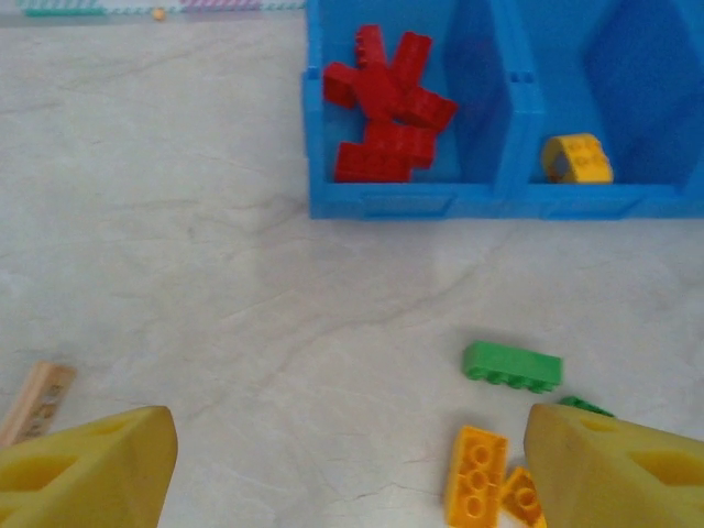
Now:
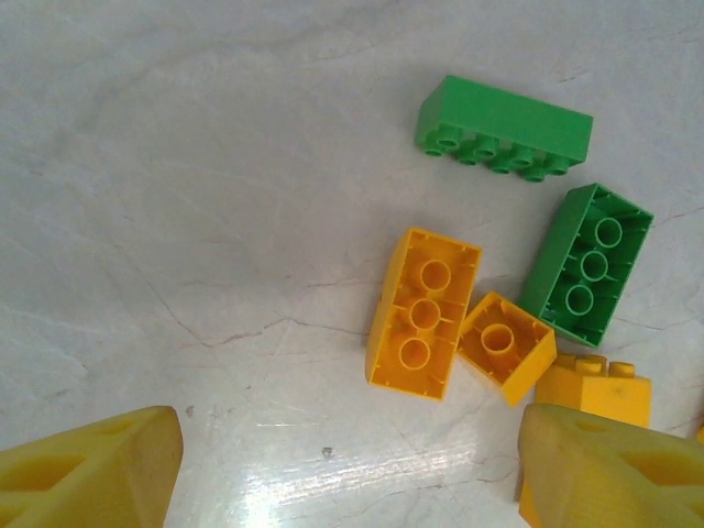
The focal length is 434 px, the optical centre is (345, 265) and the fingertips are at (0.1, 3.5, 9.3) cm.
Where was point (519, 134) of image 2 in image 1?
[521, 371]
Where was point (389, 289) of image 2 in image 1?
[455, 464]
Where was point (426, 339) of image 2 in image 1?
[480, 497]
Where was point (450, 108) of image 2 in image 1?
[480, 358]
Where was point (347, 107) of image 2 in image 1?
[421, 353]
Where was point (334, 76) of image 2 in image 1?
[413, 336]
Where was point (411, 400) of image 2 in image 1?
out of view
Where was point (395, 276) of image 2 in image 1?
[458, 455]
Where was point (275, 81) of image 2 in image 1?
[381, 340]
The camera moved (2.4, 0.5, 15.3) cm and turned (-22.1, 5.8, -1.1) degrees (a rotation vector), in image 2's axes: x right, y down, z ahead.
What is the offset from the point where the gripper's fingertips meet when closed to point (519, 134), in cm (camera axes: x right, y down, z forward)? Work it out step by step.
Match in image 1: (521, 371)
Lens distortion: small
With the camera's turn undone = (521, 371) rotated by (22.1, -5.8, 1.1) degrees = (468, 203)
Shift in y = 203 - 134 = 69 px
Pixels from centre = 203 - 265 = -62 px
Depth = (focal length * move down - pixels from centre * move ahead) / shift = (434 * 0.5 - (-62) * 15.3) / 69 = (217 - (-948.6)) / 69 = 1165.6 / 69 = 16.9 cm
Right of the camera = (x - centre x) * depth / focal length = (519 - 345) * 16.9 / 434 = 6.8 cm
Down from the camera = (y - centre y) * depth / focal length = (134 - 265) * 16.9 / 434 = -5.1 cm
Offset = (right, down, depth) - fingertips = (6.8, -5.1, 16.9) - (0.1, 3.5, 9.3) = (6.7, -8.6, 7.6) cm
Is that point where the fingertips would close? no
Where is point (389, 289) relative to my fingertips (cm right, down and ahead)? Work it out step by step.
Match in image 1: (455, 464)
Lens distortion: small, but the parallax is too slight for a reliable depth
Depth ~ 17.5 cm
Right of the camera = (x - centre x) * depth / focal length = (389 - 345) * 17.5 / 434 = 1.8 cm
Down from the camera = (y - centre y) * depth / focal length = (289 - 265) * 17.5 / 434 = 1.0 cm
Offset = (right, down, depth) - fingertips = (1.8, 1.0, 17.5) - (0.1, 3.5, 9.3) = (1.7, -2.5, 8.2) cm
Is that point where the fingertips would close? no
